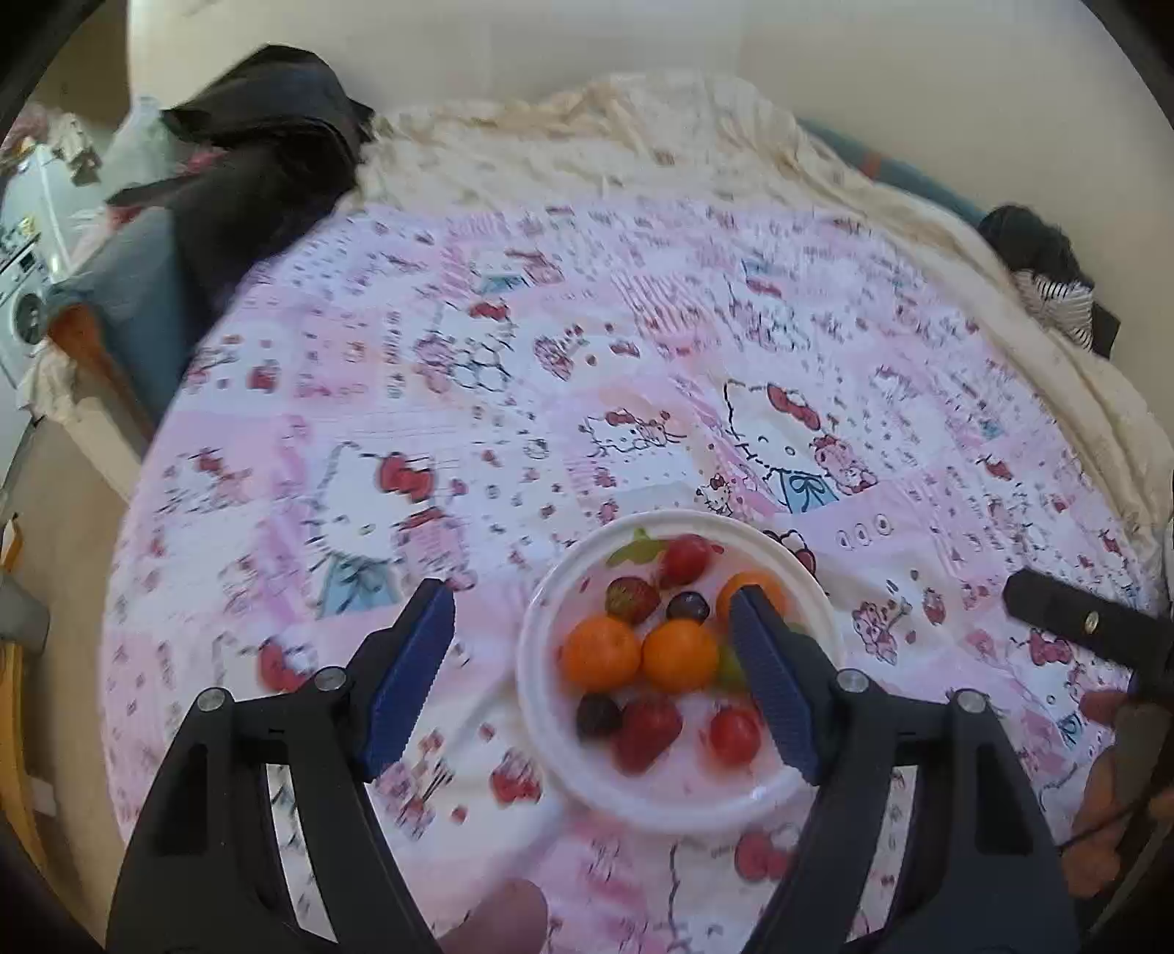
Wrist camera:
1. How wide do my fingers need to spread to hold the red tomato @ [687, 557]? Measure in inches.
Approximately 1.3 inches.
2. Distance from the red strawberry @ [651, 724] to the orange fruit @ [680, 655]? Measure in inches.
Looks like 1.6 inches.
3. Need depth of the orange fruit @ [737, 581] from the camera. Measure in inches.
The depth is 10.1 inches.
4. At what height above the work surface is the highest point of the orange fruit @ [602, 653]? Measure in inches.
It reaches 0.7 inches.
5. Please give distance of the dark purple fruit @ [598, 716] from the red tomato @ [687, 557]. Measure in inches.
Roughly 4.6 inches.
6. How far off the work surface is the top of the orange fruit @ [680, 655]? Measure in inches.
Its top is 0.7 inches up.
